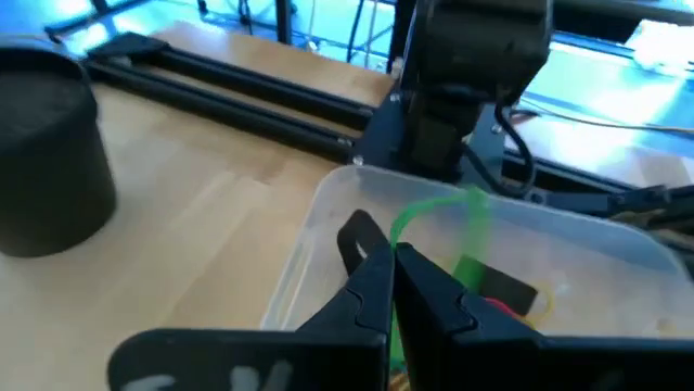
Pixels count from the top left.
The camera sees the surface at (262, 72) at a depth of 409 millimeters.
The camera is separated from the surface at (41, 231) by 225 millimeters.
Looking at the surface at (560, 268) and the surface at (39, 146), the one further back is the surface at (560, 268).
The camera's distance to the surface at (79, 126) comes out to 206 millimeters.
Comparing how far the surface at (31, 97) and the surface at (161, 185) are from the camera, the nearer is the surface at (31, 97).
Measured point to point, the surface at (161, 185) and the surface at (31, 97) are 103 millimeters apart.
